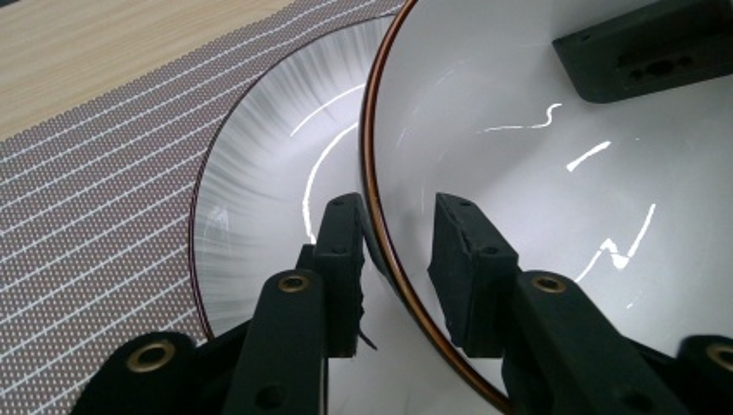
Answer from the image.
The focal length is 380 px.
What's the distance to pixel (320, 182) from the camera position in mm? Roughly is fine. around 157 mm
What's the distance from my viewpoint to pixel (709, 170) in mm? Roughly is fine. around 103 mm
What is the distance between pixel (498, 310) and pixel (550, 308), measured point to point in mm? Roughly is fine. around 13 mm
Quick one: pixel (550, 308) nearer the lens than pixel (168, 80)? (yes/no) yes
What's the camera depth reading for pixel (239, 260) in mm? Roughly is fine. around 131 mm
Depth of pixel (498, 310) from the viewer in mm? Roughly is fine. around 72 mm
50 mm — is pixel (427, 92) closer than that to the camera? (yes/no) no
